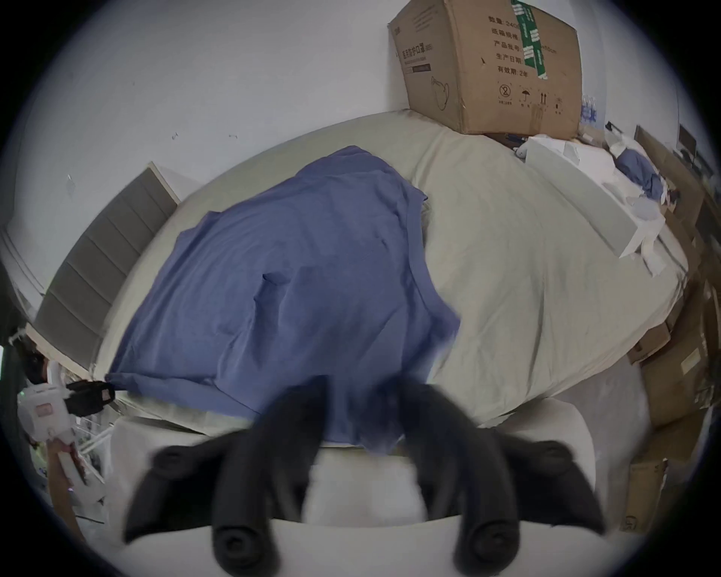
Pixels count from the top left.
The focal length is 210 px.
* **further back: the surface at (222, 160) or the surface at (225, 233):** the surface at (222, 160)
* **depth reading for the surface at (534, 310):** 16.0 cm
* **closest between the surface at (364, 401) and the surface at (450, 216):** the surface at (364, 401)
* **3D dist the surface at (225, 233) to the surface at (364, 401):** 40.8 cm
* **the surface at (194, 429) range from camera:** 16.4 cm
* **camera-to-surface at (227, 329) distance:** 23.7 cm
